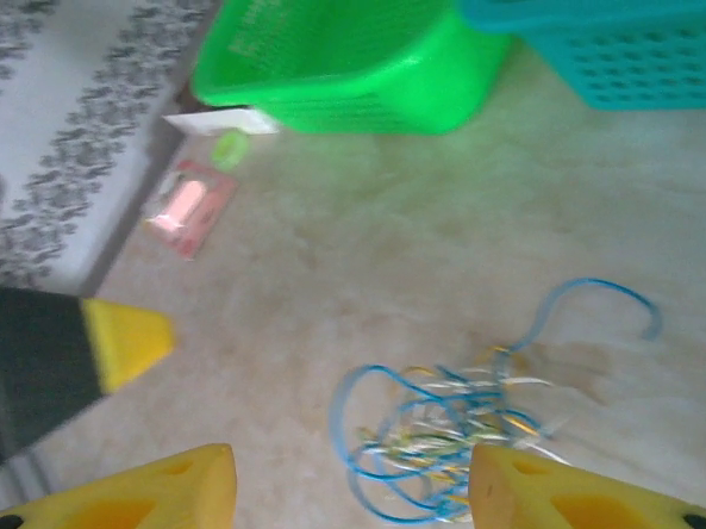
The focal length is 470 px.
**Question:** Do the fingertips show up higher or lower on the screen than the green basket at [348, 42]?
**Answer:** In the 2D image, the fingertips appear lower than the green basket at [348, 42].

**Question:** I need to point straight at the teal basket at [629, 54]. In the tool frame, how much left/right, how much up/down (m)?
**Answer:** The alignment correction needed for the teal basket at [629, 54] in the gripper's own frame is 0.126 m to the right and 0.078 m up.

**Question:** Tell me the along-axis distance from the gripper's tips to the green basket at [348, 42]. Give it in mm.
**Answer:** Approx. 431 mm.

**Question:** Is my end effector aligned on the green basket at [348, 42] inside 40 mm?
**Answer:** No.

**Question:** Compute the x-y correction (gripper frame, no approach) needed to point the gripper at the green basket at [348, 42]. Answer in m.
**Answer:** The gripper should go 0.001 m to the left and 0.093 m up.

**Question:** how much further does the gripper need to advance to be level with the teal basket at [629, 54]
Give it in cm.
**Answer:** About 16.5 cm along the axis.

